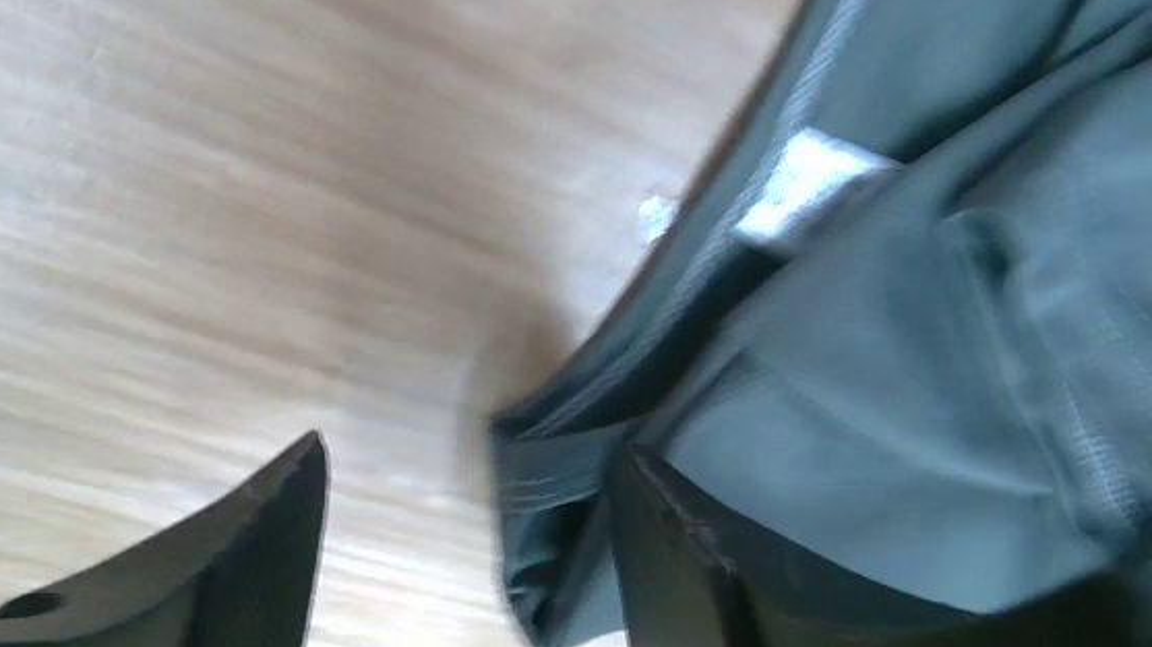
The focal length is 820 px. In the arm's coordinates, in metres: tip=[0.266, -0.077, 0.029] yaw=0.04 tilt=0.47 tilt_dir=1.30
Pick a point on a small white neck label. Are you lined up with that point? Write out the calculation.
Small white neck label: at (824, 172)
Where the gripper would land: (459, 408)
Gap right in the picture ≈ 0.070 m
Gap up in the picture ≈ 0.047 m
Picture right, in the arm's axes = (cos(yaw), sin(yaw)) = (cos(0.04), sin(0.04)) = (0.999, 0.040)
Picture up, in the arm's axes = (-sin(yaw), cos(yaw)) = (-0.040, 0.999)
Move = gap right × picture right + gap up × picture up = 0.070 × (0.999, 0.040) + 0.047 × (-0.040, 0.999) = (0.068, 0.050) m
Goal = tip + move = (0.266, -0.077) + (0.068, 0.050) = (0.334, -0.027) m
Length of the move = √(0.068² + 0.050²) = 0.084 m
Lined up (within 0.02 m)? 0.084 ≥ 0.02, so no
